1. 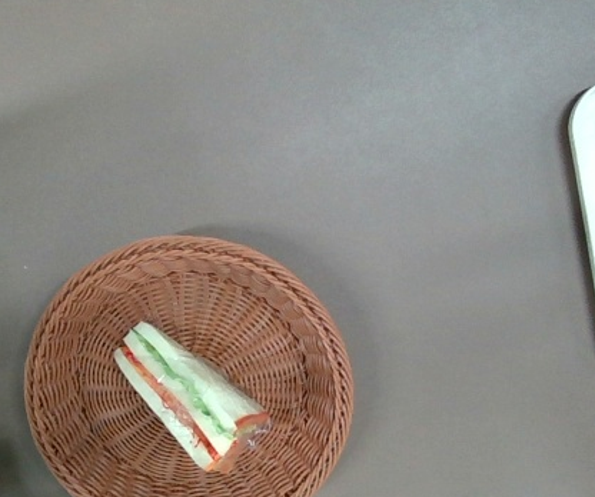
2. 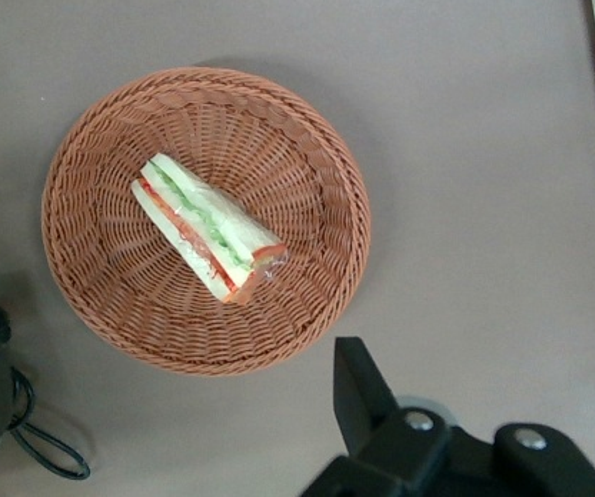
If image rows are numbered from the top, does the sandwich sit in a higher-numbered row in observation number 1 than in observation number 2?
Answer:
Yes.
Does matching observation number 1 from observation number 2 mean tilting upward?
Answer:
Yes.
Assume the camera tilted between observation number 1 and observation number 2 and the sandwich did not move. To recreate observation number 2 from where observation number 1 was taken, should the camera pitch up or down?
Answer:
Down.
